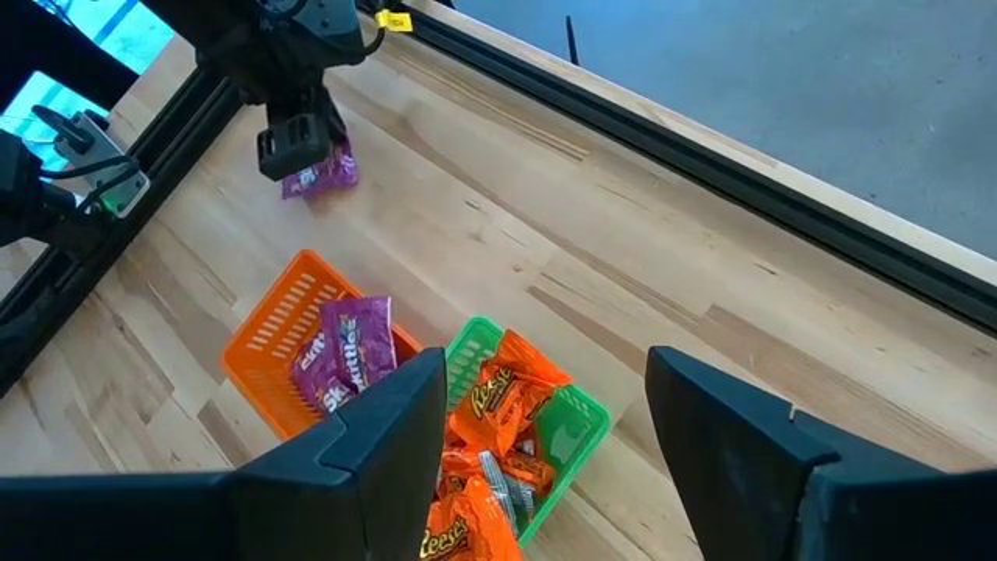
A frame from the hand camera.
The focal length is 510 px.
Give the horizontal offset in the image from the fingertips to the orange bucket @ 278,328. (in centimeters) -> Left 20.2 centimeters.
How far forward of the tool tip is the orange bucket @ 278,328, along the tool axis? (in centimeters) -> 28.0 centimeters.
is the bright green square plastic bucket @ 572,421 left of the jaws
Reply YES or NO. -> NO.
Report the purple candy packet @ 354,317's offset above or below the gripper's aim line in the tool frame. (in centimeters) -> Down 9.7 centimeters.
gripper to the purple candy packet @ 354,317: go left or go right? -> Left.
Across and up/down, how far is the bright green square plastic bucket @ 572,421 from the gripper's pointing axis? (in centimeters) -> Right 3.1 centimeters; down 15.2 centimeters.
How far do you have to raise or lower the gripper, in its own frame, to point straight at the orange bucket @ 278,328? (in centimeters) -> Down 12.5 centimeters.
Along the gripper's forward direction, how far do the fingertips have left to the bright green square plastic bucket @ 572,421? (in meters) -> 0.192 meters.
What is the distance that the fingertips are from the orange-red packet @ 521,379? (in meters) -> 0.208 meters.
